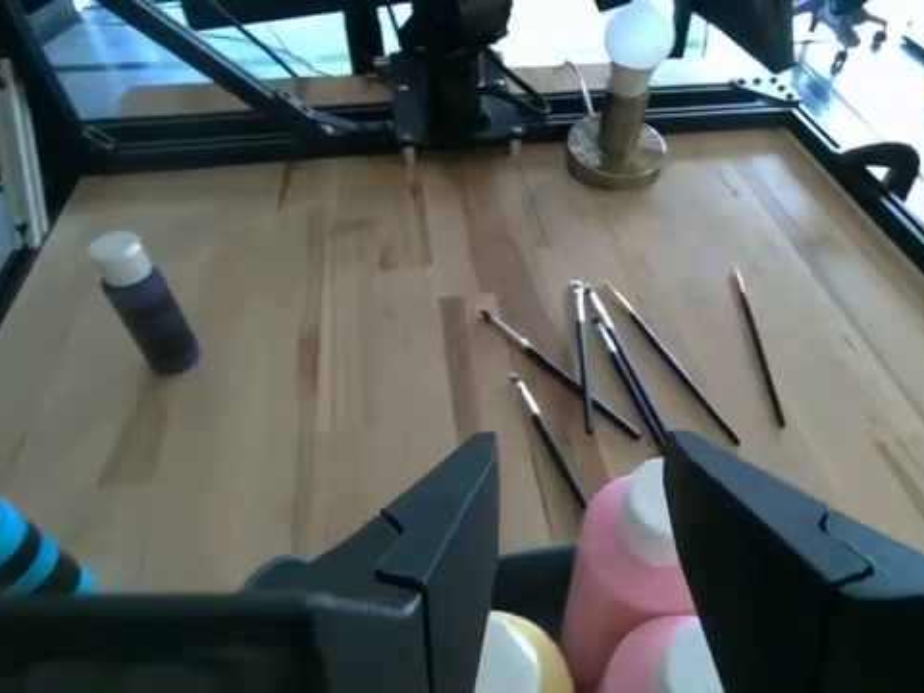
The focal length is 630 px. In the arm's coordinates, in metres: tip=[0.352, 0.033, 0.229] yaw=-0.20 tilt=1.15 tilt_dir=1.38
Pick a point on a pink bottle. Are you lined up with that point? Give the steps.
Pink bottle: at (626, 588)
Where the gripper would land, going straight down: (575, 653)
Offset right in the image ≈ 0.017 m
Offset up in the image ≈ 0.020 m
Image right, in the arm's axes = (cos(yaw), sin(yaw)) = (cos(-0.20), sin(-0.20)) = (0.980, -0.199)
Image up, in the arm's axes = (-sin(yaw), cos(yaw)) = (0.199, 0.980)
Move = offset right × image right + offset up × image up = 0.017 × (0.980, -0.199) + 0.020 × (0.199, 0.980) = (0.021, 0.016) m
New position = tip + move = (0.352, 0.033) + (0.021, 0.016) = (0.373, 0.049) m
Distance to move = √(0.021² + 0.016²) = 0.026 m
Lined up (within 0.02 m)? 0.026 ≥ 0.02, so no
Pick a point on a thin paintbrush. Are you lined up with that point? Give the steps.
Thin paintbrush: at (634, 316)
Where the gripper would land, going straight down: (575, 653)
Offset right in the image ≈ 0.061 m
Offset up in the image ≈ 0.288 m
Image right, in the arm's axes = (cos(yaw), sin(yaw)) = (cos(-0.20), sin(-0.20)) = (0.980, -0.199)
Image up, in the arm's axes = (-sin(yaw), cos(yaw)) = (0.199, 0.980)
Move = offset right × image right + offset up × image up = 0.061 × (0.980, -0.199) + 0.288 × (0.199, 0.980) = (0.117, 0.270) m
New position = tip + move = (0.352, 0.033) + (0.117, 0.270) = (0.469, 0.303) m
Distance to move = √(0.117² + 0.270²) = 0.294 m
Lined up (within 0.02 m)? 0.294 ≥ 0.02, so no
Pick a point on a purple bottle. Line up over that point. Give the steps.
Purple bottle: at (133, 285)
Where the gripper would land, going straight down: (575, 653)
Offset right in the image ≈ -0.253 m
Offset up in the image ≈ 0.222 m
Image right, in the arm's axes = (cos(yaw), sin(yaw)) = (cos(-0.20), sin(-0.20)) = (0.980, -0.199)
Image up, in the arm's axes = (-sin(yaw), cos(yaw)) = (0.199, 0.980)
Move = offset right × image right + offset up × image up = -0.253 × (0.980, -0.199) + 0.222 × (0.199, 0.980) = (-0.204, 0.268) m
New position = tip + move = (0.352, 0.033) + (-0.204, 0.268) = (0.148, 0.301) m
Distance to move = √((-0.204)² + 0.268²) = 0.337 m
Lined up already (within 0.02 m)? 0.337 ≥ 0.02, so no
